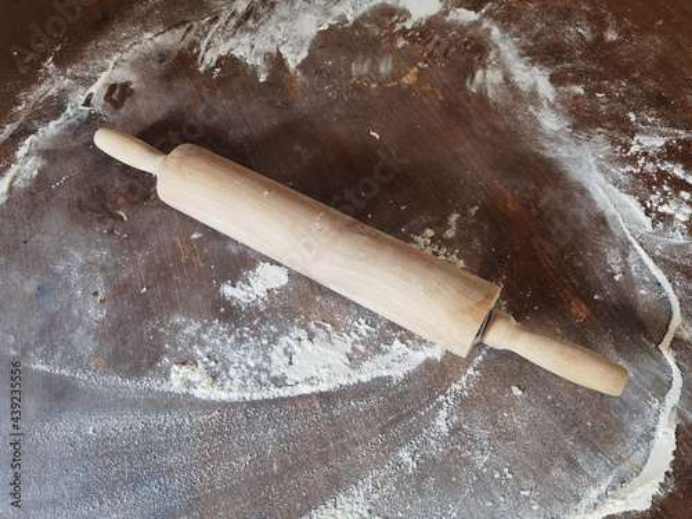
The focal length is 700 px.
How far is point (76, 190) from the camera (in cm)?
63.0
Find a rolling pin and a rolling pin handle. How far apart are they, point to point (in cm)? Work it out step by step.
Rolling pin: pixel (352, 258), depth ≈ 52.6 cm
Rolling pin handle: pixel (555, 354), depth ≈ 49.2 cm
Offset in the image plane ≈ 15.9 cm
Depth offset = 52.6 - 49.2 = 3.4 cm
Total distance = √(offset in the image plane² + depth offset²) = √(15.9² + 3.4²) = 16.3 cm
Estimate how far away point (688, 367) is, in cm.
54.0
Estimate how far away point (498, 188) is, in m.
0.608
